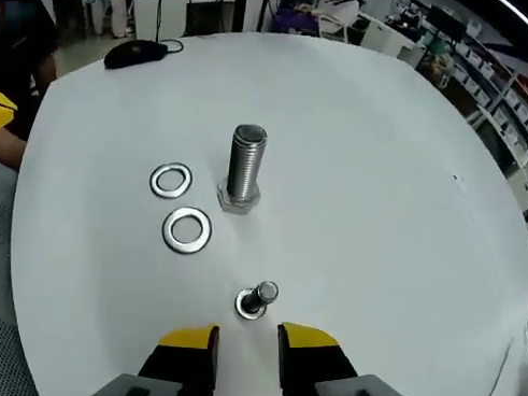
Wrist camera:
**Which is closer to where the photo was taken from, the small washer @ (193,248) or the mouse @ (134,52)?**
the small washer

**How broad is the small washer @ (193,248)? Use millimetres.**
36 millimetres

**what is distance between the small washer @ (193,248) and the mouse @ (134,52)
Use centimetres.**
34.3 centimetres

